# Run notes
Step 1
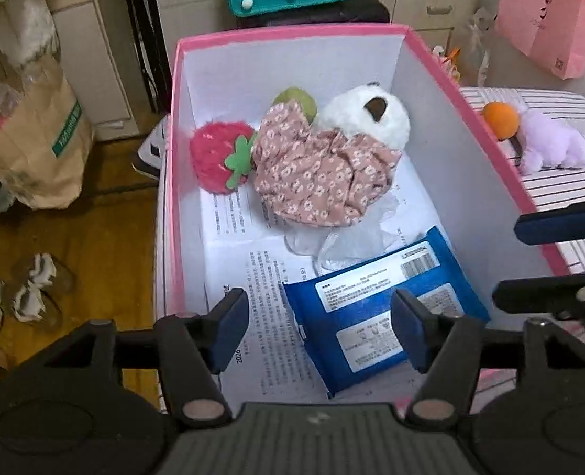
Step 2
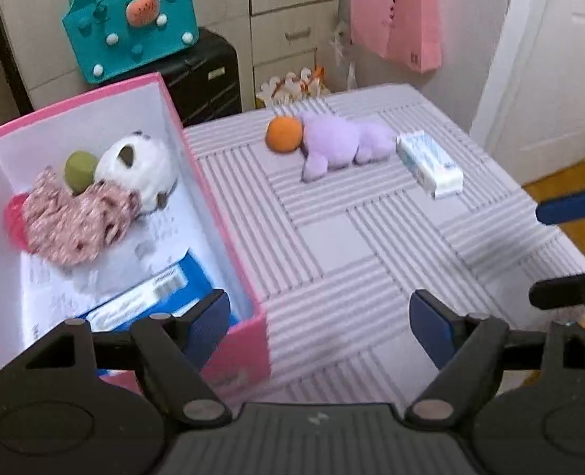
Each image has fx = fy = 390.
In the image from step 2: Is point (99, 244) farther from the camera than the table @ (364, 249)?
No.
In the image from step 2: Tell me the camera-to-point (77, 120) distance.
0.342 meters.
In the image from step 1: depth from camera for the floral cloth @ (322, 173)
0.247 meters.
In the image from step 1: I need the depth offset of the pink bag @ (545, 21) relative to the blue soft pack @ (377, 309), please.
0.486 meters.
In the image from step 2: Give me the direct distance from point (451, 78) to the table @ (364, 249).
0.779 meters.
